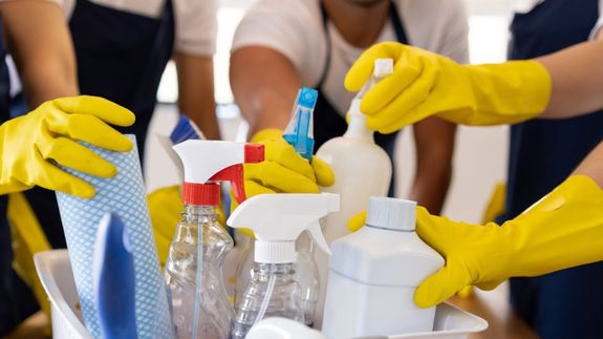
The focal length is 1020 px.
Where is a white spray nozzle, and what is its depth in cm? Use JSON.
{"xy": [283, 223], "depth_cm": 88.9}
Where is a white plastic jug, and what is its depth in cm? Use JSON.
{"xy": [352, 174], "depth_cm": 104.3}
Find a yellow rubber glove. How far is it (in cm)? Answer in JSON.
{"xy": [448, 88], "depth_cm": 122.7}
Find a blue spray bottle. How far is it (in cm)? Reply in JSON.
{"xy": [304, 242], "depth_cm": 102.8}
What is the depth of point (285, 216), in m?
0.887
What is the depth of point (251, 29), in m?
1.538
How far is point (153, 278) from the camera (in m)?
0.915
